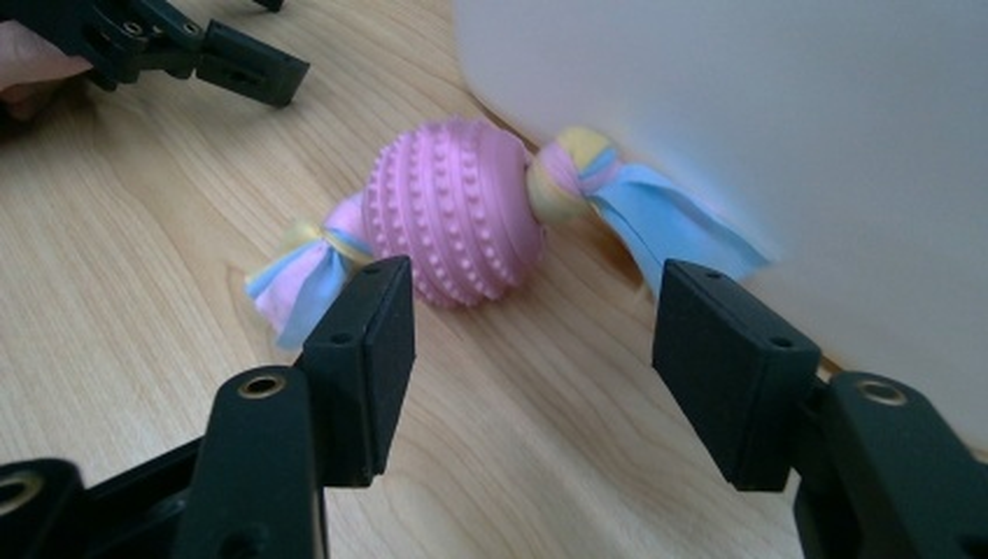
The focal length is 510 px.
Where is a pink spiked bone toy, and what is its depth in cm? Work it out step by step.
Location: (457, 203)
Edge pixels: (484, 122), (508, 288)
Apparent size = √((508 - 484)² + (288 - 122)²) = 168 px
Real size ≈ 4.8 cm
Depth = focal length × real size / apparent size = 510 × 4.8 / 168 = 14.6 cm
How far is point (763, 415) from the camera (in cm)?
7.2
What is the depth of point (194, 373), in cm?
16.5
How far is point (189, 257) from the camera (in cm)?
18.9
